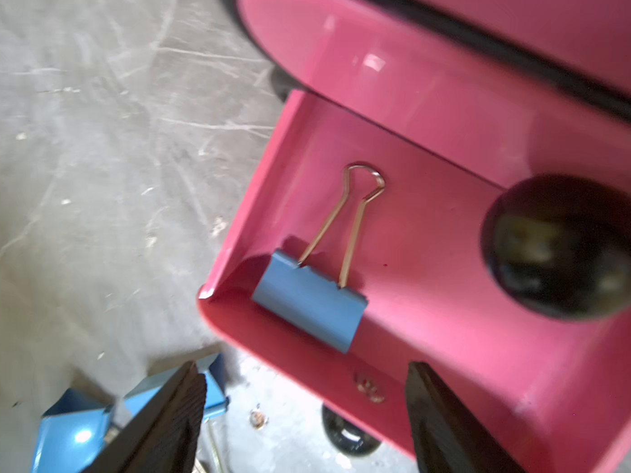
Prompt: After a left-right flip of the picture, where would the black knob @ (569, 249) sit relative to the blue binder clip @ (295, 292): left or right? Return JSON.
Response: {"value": "left"}

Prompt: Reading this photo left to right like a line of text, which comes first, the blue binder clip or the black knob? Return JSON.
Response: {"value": "the blue binder clip"}

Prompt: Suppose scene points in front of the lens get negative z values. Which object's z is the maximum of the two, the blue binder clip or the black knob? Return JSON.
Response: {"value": "the black knob"}

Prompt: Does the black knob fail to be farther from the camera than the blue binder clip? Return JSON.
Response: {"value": "yes"}

